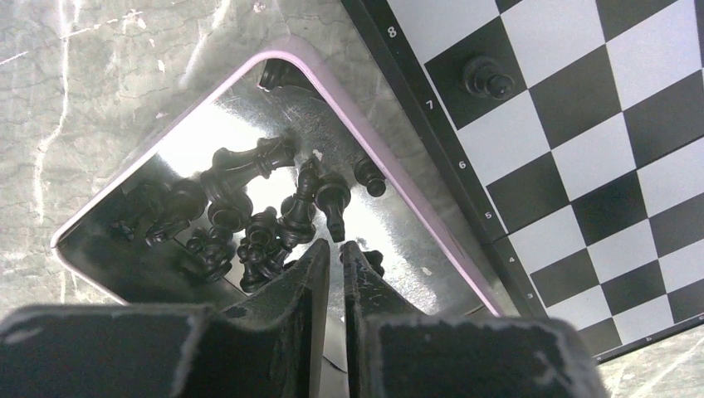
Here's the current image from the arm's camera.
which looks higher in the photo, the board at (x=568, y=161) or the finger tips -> the board at (x=568, y=161)
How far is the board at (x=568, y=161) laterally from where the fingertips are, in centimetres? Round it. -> 10 cm right
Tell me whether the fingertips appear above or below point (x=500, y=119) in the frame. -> below
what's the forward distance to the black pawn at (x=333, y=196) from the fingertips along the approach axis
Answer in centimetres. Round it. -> 2 cm
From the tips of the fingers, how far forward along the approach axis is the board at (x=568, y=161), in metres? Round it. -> 0.04 m
